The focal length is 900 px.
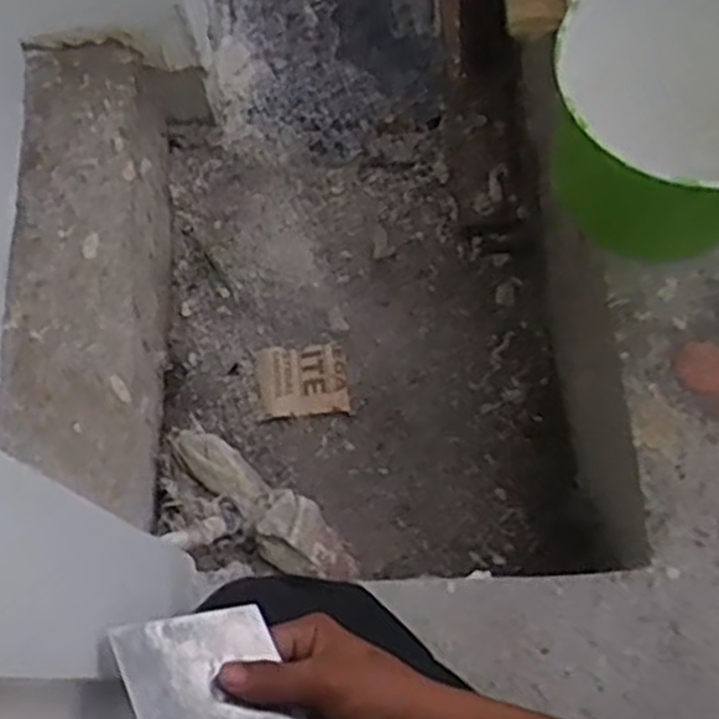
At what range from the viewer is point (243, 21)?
1.219 m

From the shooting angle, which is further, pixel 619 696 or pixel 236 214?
pixel 236 214

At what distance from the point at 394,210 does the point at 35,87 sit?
1.547ft

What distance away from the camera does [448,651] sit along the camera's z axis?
2.403 feet

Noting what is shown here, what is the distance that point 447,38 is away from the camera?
47.54 inches

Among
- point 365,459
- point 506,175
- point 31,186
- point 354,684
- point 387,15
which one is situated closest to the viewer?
point 354,684

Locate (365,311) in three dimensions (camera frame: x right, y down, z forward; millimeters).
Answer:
(5, -60, 1113)

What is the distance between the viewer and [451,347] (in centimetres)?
110.4

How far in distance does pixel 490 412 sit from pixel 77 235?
50.7 cm

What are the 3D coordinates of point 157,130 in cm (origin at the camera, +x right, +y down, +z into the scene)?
(-25.1, -28.5, 108.9)

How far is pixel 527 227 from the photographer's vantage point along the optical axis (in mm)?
1106

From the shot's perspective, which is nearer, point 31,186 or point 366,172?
point 31,186

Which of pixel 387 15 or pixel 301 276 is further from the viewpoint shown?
pixel 387 15

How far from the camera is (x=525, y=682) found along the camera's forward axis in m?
0.728

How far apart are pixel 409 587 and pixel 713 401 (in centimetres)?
30.5

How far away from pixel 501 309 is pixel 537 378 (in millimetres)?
96

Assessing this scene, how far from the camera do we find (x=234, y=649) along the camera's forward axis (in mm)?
507

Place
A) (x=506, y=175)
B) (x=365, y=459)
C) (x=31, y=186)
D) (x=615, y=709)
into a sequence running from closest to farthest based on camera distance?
(x=615, y=709) < (x=31, y=186) < (x=365, y=459) < (x=506, y=175)

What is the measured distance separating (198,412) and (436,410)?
0.277 meters

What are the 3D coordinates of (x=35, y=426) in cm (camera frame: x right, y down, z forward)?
(-31.6, 6.5, 84.2)

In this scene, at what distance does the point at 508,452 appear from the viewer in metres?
1.036

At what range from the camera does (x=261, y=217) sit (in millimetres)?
1149

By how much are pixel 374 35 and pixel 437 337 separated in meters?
0.448
